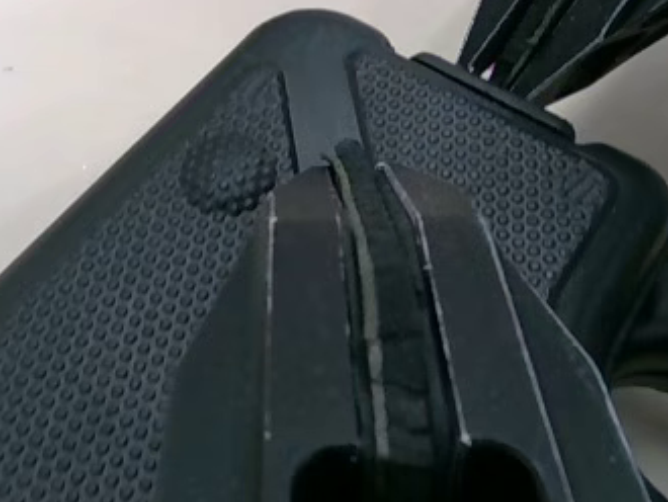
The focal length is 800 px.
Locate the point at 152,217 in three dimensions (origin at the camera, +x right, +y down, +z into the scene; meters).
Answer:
(-0.024, -0.005, 0.107)

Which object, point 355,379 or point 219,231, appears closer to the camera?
point 355,379

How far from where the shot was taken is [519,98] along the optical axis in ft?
0.385

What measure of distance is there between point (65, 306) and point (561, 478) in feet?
0.221

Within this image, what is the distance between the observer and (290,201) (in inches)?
3.32

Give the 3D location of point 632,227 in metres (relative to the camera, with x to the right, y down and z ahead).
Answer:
(0.038, -0.003, 0.101)

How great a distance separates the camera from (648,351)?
10.7 cm

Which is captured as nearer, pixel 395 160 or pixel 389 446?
pixel 389 446

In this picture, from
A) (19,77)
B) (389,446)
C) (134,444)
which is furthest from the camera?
(19,77)

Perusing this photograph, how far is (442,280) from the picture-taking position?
0.222 ft

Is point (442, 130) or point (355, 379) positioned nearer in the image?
point (355, 379)

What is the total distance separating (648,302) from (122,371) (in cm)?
6.9

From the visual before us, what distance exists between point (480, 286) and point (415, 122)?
51 mm

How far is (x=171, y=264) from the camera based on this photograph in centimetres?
10.3

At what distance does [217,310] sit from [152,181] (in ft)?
0.149

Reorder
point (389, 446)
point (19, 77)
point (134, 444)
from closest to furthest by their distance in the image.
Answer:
point (389, 446)
point (134, 444)
point (19, 77)

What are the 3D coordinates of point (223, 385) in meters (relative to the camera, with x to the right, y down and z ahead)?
(-0.008, 0.010, 0.061)

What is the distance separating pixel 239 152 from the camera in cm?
11.2

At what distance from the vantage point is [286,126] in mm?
114

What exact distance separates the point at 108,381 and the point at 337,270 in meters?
0.041

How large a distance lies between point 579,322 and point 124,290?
0.056m

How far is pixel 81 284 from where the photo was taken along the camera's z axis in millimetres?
103

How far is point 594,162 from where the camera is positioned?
0.108m
